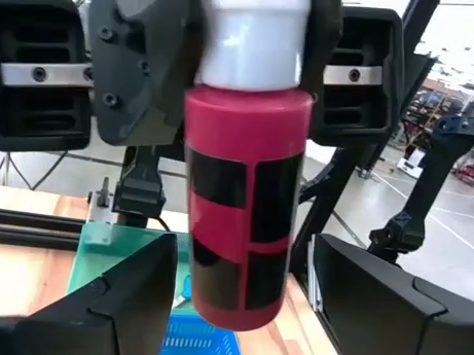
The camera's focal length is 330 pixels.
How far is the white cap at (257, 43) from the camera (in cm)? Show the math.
Actual size ≈ 2.1 cm
Opposite edges: (206, 41), (302, 46)
Size in pixels = sqrt((302 - 206)^2 + (46 - 41)^2) = 96 px
Depth = focal length * actual size / size in pixels = 330 * 2.1 / 96 = 7.2 cm
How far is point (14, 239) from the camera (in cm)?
56.3
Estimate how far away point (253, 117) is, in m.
0.070
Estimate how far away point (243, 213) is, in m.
0.081
